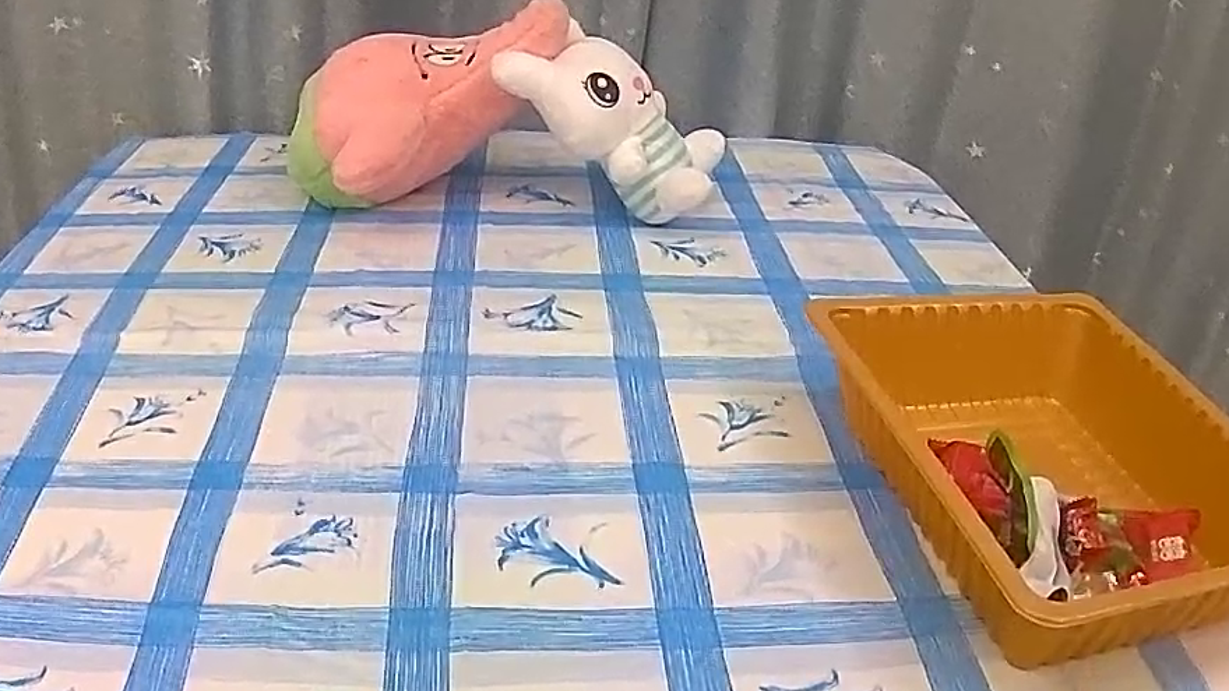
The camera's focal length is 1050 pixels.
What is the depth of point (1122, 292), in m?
1.32
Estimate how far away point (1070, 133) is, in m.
1.08
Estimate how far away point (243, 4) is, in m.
0.88
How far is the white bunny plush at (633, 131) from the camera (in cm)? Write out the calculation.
Actual size ≈ 15.8 cm
Edges: (555, 56), (705, 201)
Size in the image = sqrt((705 - 555)^2 + (201 - 56)^2) = 209 px
Distance from the camera = focal length * actual size / size in the image = 1050 * 15.8 / 209 = 79.4 cm
